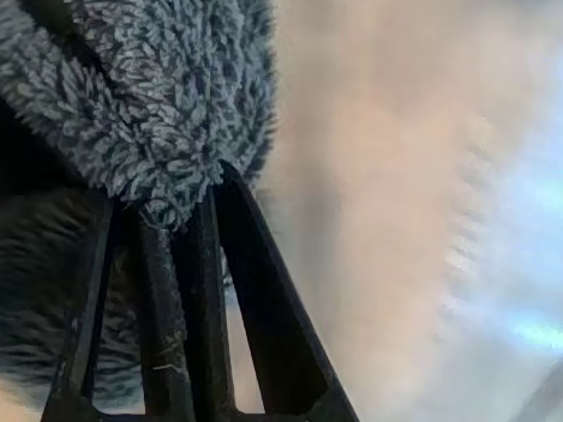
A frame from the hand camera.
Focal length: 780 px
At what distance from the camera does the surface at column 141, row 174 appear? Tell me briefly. From the lens, the surface at column 141, row 174 is about 12.5 centimetres away.
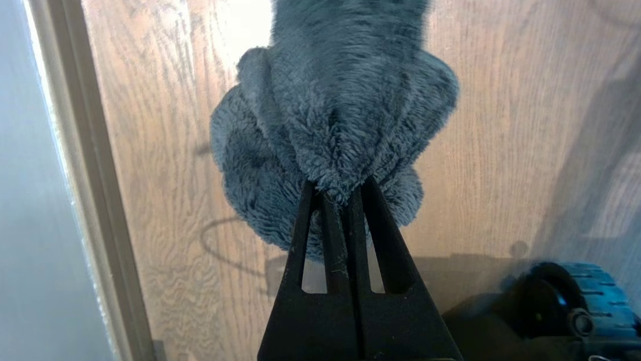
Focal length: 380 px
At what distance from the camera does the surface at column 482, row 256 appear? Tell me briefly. From the lens, the surface at column 482, row 256 is about 57.8 centimetres away.
